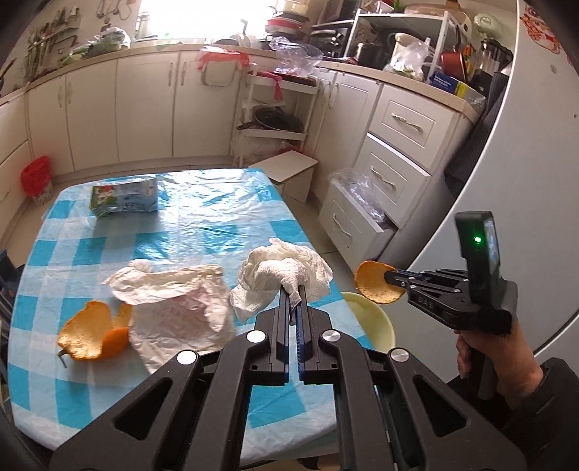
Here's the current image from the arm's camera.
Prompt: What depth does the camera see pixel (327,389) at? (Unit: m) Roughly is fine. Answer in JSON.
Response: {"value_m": 0.19}

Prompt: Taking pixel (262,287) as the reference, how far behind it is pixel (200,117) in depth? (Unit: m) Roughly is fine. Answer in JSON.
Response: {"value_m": 0.96}

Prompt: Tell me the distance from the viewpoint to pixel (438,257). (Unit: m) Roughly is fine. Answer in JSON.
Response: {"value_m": 0.43}

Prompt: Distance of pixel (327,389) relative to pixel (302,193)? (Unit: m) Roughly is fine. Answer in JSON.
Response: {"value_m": 1.09}

